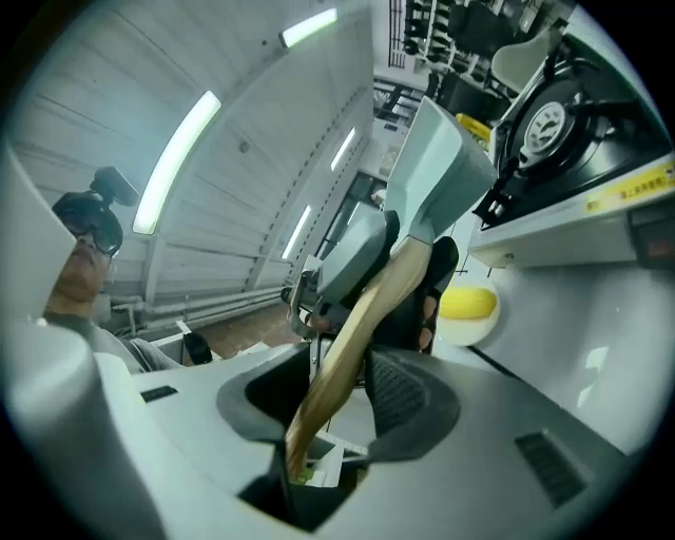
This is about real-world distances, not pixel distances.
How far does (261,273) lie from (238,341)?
4.463 feet

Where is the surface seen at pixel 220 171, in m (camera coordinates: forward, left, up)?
(1.418, 1.323, 1.103)

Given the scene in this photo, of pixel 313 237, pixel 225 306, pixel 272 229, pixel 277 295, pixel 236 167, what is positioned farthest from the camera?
pixel 313 237

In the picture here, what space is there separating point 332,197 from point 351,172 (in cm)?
94.1

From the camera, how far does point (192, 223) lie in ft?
4.599

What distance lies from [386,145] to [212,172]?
4.693 m

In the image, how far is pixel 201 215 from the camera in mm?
1482

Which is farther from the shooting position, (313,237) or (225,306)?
(313,237)

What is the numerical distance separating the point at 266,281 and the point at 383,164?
4.407 m

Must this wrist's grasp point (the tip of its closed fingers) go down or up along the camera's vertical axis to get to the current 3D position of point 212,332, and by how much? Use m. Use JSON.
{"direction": "down", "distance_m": 0.833}

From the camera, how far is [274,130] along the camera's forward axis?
68.04 inches

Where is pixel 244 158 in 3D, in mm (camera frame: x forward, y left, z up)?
(1601, 1161, 1368)

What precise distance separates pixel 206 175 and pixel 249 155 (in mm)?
638

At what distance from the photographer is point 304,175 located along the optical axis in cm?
283.7

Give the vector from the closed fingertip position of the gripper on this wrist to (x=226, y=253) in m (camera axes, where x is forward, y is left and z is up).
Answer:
(2.009, 1.657, 0.269)

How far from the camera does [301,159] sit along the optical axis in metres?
2.603

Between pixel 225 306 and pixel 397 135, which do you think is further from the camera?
pixel 397 135

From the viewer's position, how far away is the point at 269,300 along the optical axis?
3.356 meters

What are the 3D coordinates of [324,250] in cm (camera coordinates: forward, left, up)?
(447.3, 36.1, 49.7)

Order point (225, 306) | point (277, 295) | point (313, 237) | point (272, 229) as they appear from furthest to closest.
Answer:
point (313, 237) → point (277, 295) → point (272, 229) → point (225, 306)

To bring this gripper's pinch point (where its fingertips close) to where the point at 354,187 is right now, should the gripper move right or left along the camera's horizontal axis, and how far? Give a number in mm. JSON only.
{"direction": "right", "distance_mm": 515}

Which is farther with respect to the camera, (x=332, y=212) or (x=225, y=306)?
(x=332, y=212)

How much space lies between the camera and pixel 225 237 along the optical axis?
1974 mm

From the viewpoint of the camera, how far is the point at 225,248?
2.058 metres

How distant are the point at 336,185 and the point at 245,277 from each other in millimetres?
3440

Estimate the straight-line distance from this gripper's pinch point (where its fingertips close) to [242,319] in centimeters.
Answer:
297.1

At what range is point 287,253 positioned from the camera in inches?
123.33
